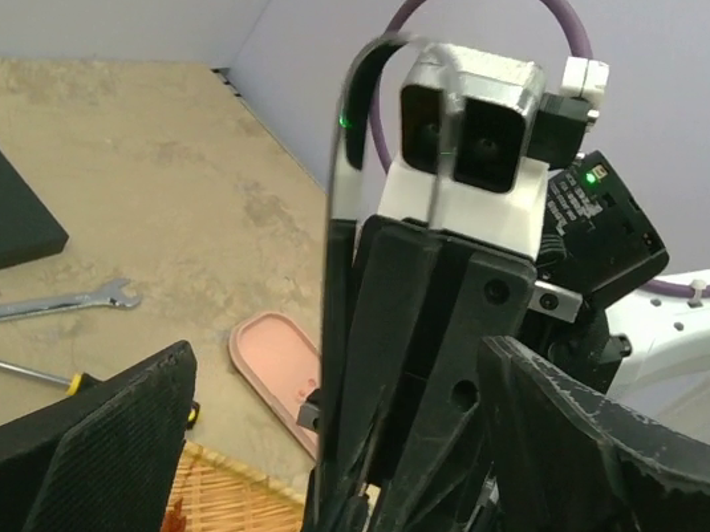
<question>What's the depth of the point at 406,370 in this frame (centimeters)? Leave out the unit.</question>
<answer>17.4</answer>
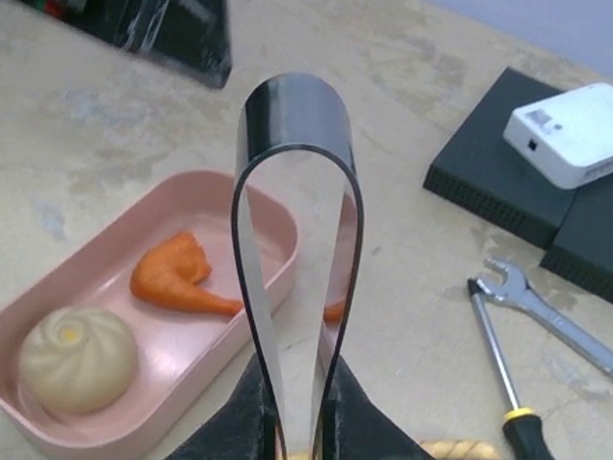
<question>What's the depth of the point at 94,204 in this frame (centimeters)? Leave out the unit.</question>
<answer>41.5</answer>
